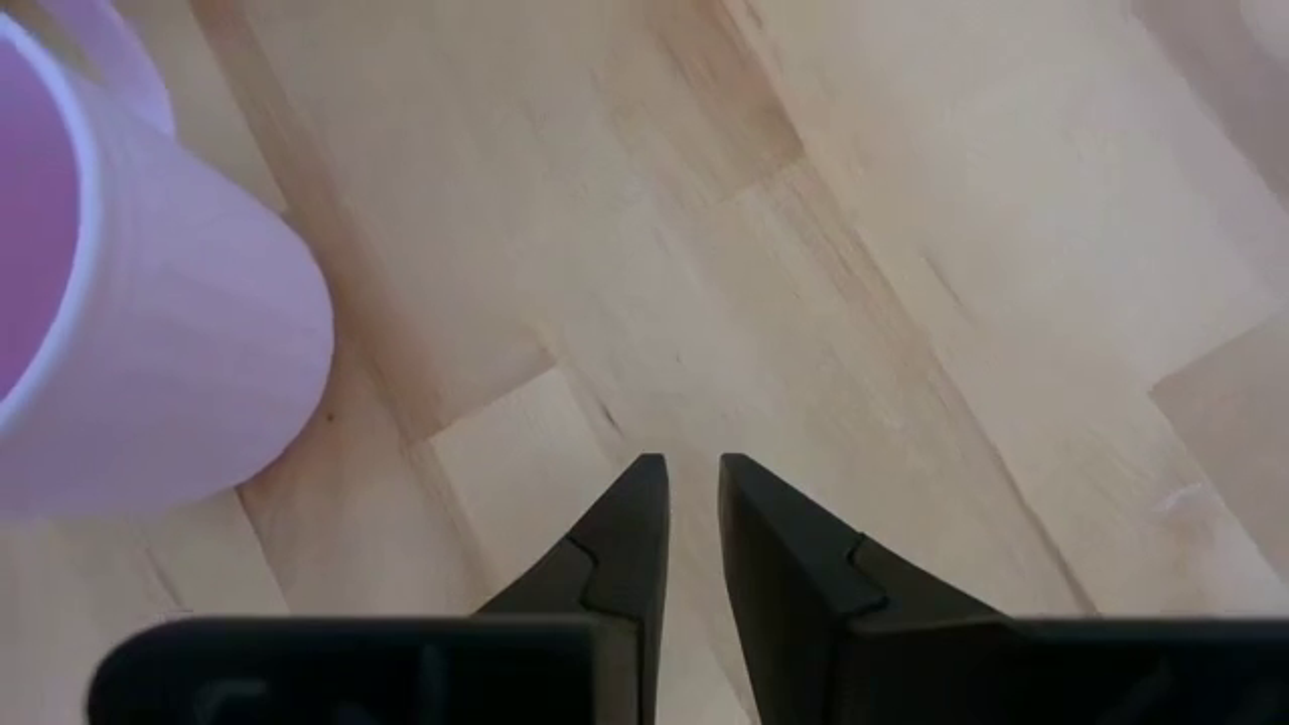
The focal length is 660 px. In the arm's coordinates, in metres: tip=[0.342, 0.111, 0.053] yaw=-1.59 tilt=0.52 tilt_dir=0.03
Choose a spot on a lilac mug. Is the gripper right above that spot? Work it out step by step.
Lilac mug: at (168, 341)
Going straight down, the gripper lands at: (684, 479)
Offset right in the picture ≈ -0.090 m
Offset up in the picture ≈ 0.023 m
Picture right, in the arm's axes = (cos(yaw), sin(yaw)) = (cos(-1.59), sin(-1.59)) = (-0.019, -1.000)
Picture up, in the arm's axes = (-sin(yaw), cos(yaw)) = (1.000, -0.019)
Move = offset right × picture right + offset up × picture up = -0.090 × (-0.019, -1.000) + 0.023 × (1.000, -0.019) = (0.025, 0.090) m
Goal = tip + move = (0.342, 0.111) + (0.025, 0.090) = (0.367, 0.201) m
Length of the move = √(0.025² + 0.090²) = 0.093 m
Lined up (within 0.02 m)? 0.093 ≥ 0.02, so no
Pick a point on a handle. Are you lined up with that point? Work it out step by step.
Handle: at (131, 83)
Going straight down, the gripper lands at: (684, 479)
Offset right in the picture ≈ -0.140 m
Offset up in the picture ≈ 0.097 m
Picture right, in the arm's axes = (cos(yaw), sin(yaw)) = (cos(-1.59), sin(-1.59)) = (-0.019, -1.000)
Picture up, in the arm's axes = (-sin(yaw), cos(yaw)) = (1.000, -0.019)
Move = offset right × picture right + offset up × picture up = -0.140 × (-0.019, -1.000) + 0.097 × (1.000, -0.019) = (0.100, 0.138) m
Goal = tip + move = (0.342, 0.111) + (0.100, 0.138) = (0.442, 0.249) m
Length of the move = √(0.100² + 0.138²) = 0.170 m
Lined up (within 0.02 m)? 0.170 ≥ 0.02, so no
